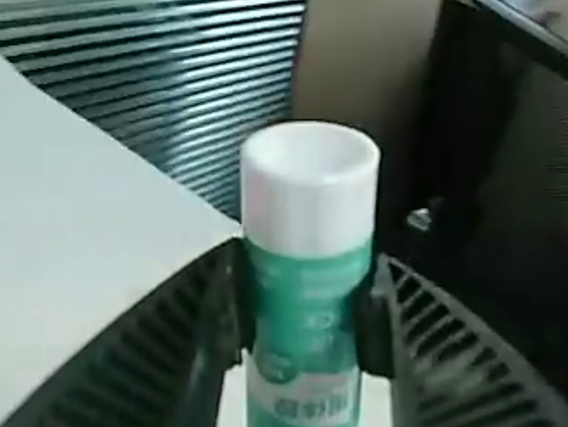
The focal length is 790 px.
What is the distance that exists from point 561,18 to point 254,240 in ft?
2.319

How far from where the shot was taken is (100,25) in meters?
0.983

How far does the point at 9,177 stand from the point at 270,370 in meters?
0.546

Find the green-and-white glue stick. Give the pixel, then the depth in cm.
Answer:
[310, 305], 13.3 cm

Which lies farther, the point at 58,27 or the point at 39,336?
the point at 58,27

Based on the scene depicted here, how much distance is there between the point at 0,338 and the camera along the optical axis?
20.05 inches

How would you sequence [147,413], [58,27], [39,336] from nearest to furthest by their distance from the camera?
1. [147,413]
2. [39,336]
3. [58,27]

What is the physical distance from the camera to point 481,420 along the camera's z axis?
0.311 ft

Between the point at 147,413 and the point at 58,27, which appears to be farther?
the point at 58,27

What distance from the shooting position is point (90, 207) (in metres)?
0.636

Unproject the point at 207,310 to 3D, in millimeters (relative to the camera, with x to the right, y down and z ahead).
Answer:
(-11, 14, 118)

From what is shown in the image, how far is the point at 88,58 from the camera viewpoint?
0.993 meters

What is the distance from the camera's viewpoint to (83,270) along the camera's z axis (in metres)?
0.575

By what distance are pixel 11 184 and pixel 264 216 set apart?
54.8 centimetres

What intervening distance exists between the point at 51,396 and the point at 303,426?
5.5cm

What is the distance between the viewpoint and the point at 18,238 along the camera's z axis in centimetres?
58.5

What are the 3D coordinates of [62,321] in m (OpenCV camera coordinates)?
(-0.143, 0.069, 0.534)

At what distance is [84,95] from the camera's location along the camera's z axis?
1018mm
